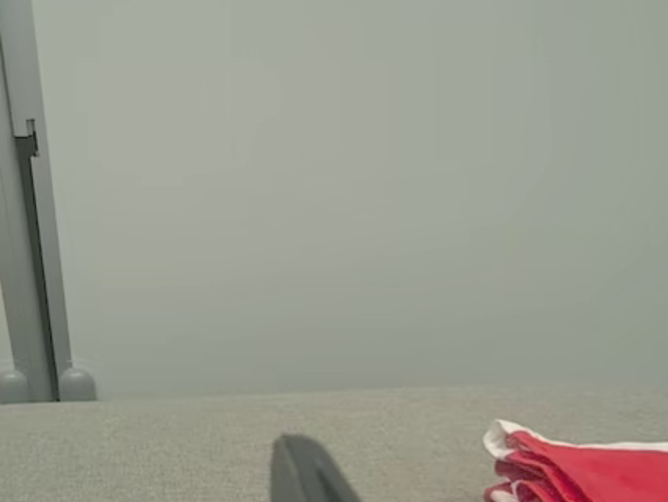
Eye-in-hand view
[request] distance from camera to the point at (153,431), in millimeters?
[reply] 452 millimeters.
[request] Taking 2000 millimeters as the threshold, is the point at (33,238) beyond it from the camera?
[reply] No.
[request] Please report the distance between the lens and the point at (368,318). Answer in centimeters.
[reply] 84.5 centimeters.
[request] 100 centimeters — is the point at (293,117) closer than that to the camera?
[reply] Yes.
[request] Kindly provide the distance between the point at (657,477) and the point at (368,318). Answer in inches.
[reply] 19.3 inches.
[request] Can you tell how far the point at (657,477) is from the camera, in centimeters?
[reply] 36.6 centimeters.
